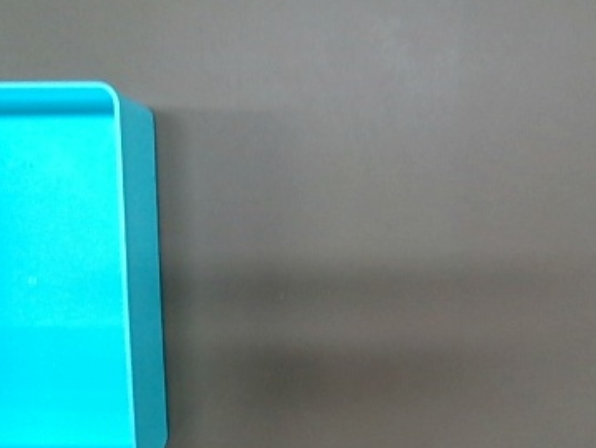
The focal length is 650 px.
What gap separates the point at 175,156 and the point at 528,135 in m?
0.30

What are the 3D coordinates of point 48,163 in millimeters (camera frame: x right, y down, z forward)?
(-210, -52, 564)

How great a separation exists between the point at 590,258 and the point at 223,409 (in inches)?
13.60

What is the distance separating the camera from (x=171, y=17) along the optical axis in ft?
1.77

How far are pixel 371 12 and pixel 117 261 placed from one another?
0.30 meters

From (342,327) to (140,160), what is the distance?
0.22 metres

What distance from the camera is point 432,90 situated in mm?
526

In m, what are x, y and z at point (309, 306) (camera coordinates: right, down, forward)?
(0.011, 0.071, 0.558)

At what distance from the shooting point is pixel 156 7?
54.0 centimetres

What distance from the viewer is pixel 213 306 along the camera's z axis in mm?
566

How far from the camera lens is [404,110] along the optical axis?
530mm

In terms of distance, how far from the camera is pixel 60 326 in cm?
58.0

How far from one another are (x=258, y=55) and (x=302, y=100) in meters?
0.05

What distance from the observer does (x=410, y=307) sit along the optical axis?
550mm

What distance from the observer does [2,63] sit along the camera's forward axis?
55.8 cm

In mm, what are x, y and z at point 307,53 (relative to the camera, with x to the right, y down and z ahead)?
(9, -140, 532)

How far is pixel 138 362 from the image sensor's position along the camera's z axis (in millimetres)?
489

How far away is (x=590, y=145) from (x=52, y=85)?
0.42 m

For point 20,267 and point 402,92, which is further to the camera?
point 20,267

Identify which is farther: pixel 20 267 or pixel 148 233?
pixel 20 267

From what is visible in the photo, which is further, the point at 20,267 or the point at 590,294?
the point at 20,267
